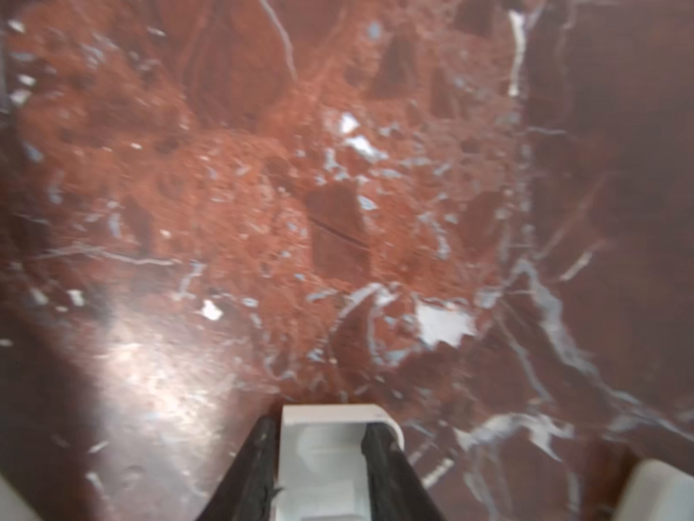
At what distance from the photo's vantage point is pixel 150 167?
0.088 meters

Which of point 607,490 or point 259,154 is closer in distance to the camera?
point 259,154

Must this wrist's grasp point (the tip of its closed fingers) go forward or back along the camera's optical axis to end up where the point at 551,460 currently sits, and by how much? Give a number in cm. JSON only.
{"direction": "forward", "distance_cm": 1.9}

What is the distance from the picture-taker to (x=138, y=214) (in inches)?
3.43

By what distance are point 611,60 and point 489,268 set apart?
81 mm

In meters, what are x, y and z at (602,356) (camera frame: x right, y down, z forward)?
(0.090, 0.032, 0.115)

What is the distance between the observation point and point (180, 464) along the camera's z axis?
0.295 ft

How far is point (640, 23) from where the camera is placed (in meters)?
0.116

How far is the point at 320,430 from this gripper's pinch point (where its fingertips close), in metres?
0.003

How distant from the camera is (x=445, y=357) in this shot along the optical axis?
0.105 m

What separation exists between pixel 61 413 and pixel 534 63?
0.191 metres

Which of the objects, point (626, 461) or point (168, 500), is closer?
point (168, 500)

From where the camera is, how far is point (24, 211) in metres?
0.081

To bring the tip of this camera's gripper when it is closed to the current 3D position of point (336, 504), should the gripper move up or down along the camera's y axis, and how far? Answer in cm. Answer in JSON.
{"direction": "down", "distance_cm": 2.4}

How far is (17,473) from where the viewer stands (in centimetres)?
8.1

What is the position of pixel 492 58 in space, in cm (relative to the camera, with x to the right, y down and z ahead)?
(4.9, -6.5, 10.7)

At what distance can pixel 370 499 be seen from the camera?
0.290 feet

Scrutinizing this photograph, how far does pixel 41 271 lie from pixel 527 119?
0.167 m

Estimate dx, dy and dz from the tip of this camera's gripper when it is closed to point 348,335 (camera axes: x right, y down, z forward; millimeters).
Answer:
(11, -27, 6)

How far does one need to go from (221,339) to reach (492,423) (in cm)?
9.7

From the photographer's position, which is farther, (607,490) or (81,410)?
(607,490)

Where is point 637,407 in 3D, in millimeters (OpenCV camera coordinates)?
(104, 50, 118)

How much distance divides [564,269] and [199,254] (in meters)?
0.126

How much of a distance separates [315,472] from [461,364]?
5.9 cm

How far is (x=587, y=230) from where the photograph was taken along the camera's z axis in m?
0.114
